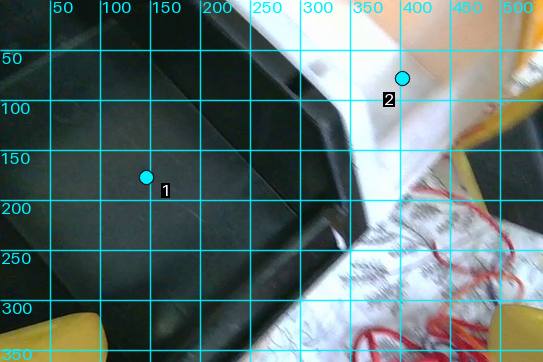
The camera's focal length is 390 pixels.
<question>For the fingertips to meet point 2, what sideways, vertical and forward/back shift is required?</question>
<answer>6.5 cm to the right, 3.1 cm up and 16.2 cm forward</answer>
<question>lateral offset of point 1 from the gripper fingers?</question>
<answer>6.9 cm to the left</answer>
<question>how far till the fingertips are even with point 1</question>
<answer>9.7 cm</answer>
